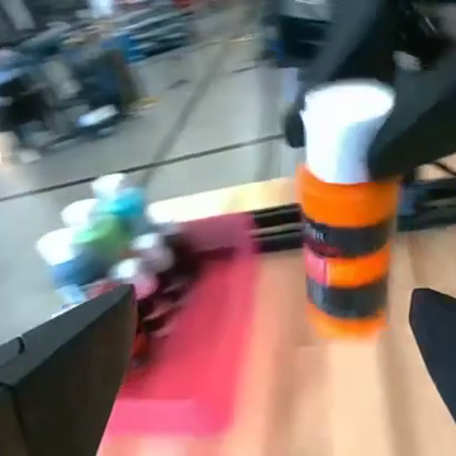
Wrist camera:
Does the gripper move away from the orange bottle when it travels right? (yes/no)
No
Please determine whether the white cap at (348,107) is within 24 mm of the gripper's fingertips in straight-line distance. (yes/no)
No
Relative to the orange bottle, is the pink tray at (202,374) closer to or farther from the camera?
farther
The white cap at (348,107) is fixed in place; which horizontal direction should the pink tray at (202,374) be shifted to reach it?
right
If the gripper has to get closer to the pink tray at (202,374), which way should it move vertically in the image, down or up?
down
